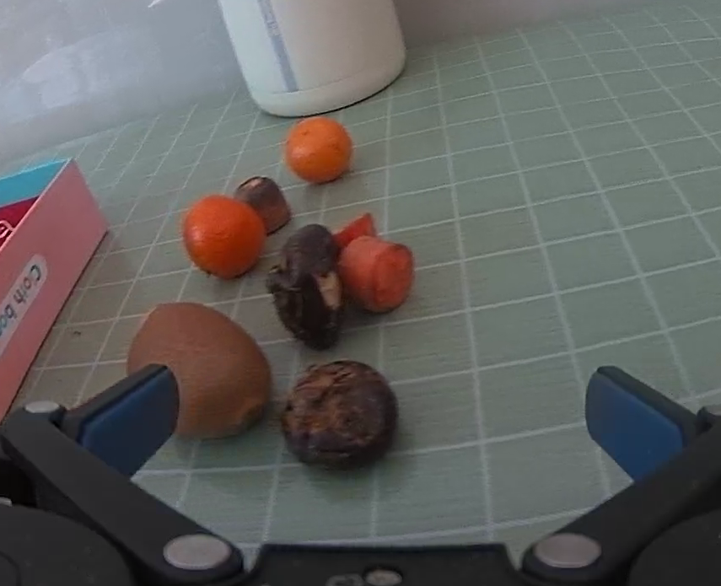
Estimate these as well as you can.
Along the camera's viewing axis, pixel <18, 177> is 39.0 centimeters out.
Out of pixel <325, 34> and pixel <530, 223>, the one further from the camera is pixel <325, 34>.
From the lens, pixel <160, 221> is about 39.6 centimeters away.
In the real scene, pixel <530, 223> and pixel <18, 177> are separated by 33.9 centimeters, point to point.
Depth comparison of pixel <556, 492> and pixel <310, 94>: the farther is pixel <310, 94>.
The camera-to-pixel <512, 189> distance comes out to 31.7 centimeters.
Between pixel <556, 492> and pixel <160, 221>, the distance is 30.5 centimeters.
